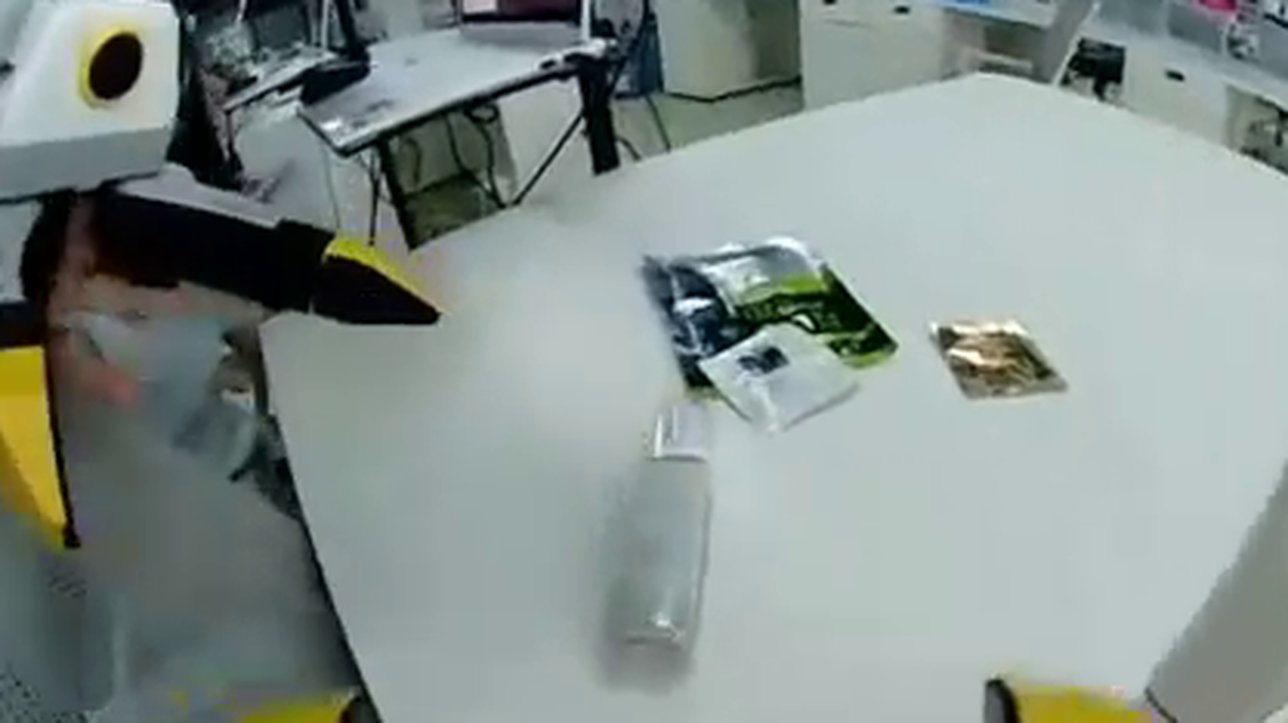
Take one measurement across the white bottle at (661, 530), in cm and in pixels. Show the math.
Real size ≈ 3.3 cm
Endpoints: (617, 526), (706, 535)
Apparent size = √((706 − 617)² + (535 − 526)²) = 89 px
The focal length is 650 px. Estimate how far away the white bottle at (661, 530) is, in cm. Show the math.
Depth = focal length × real size / apparent size = 650 × 3.3 / 89 = 24.1 cm
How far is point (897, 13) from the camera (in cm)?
218.5
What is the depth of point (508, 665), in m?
0.223
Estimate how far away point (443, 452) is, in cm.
31.8
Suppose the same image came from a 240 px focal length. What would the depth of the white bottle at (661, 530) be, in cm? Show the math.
Depth = focal length × real size / apparent size = 240 × 3.3 / 89 = 8.9 cm
